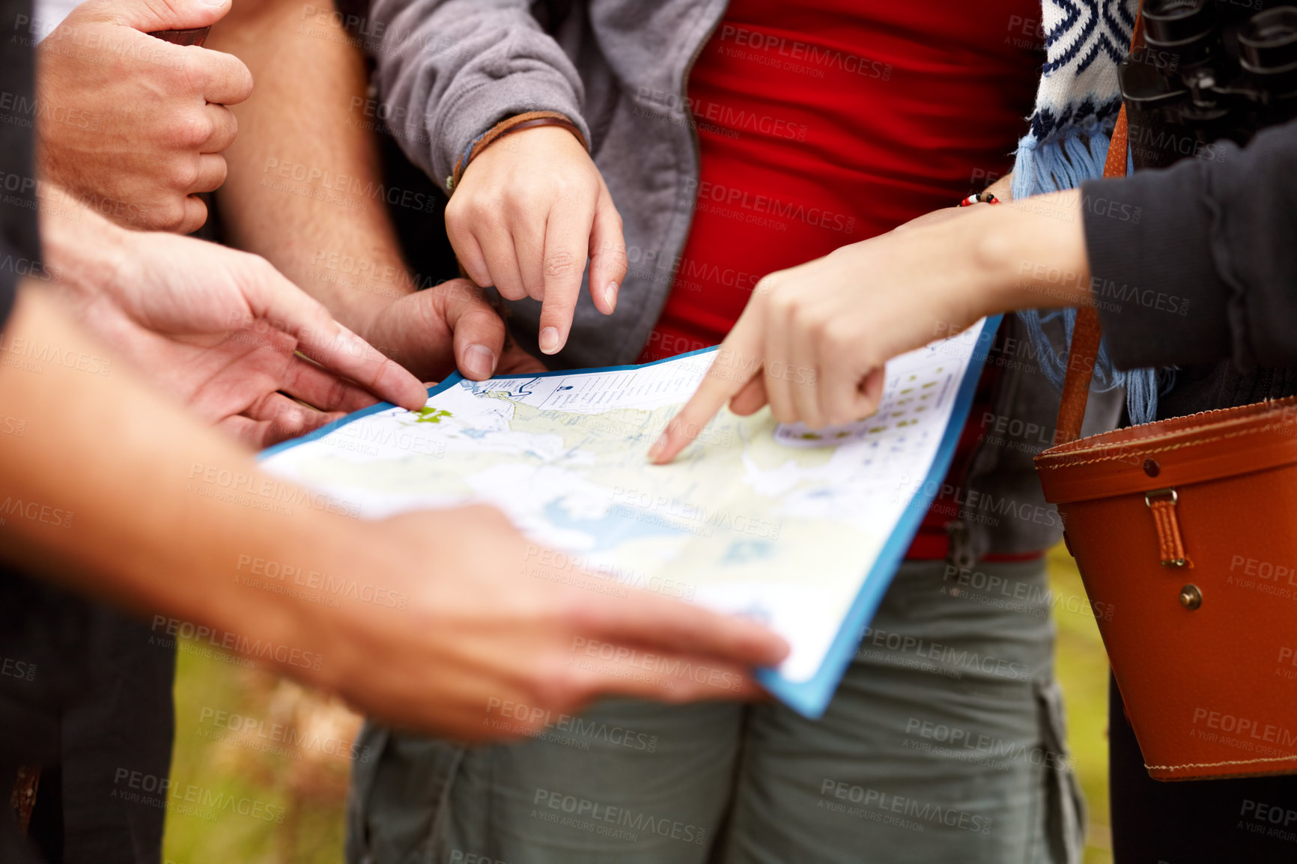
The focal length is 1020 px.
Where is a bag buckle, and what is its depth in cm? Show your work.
Position in the image: (1167, 527)
Opposite edges: (1158, 490), (1176, 567)
Size in pixels = √((1176 − 1158)² + (567 − 490)²) = 79 px
Real size ≈ 3.9 cm
Distance from the camera = focal length × real size ÷ size in pixels = 1020 × 3.9 ÷ 79 = 50.4 cm
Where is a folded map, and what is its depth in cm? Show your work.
Position in the image: (687, 510)
Opposite edges: (267, 453), (926, 510)
Size in pixels = √((926 − 267)² + (510 − 453)²) = 661 px
Real size ≈ 32.0 cm
Distance from the camera = focal length × real size ÷ size in pixels = 1020 × 32.0 ÷ 661 = 49.4 cm
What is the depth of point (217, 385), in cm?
60.0
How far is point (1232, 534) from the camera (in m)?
0.479
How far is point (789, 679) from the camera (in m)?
0.374
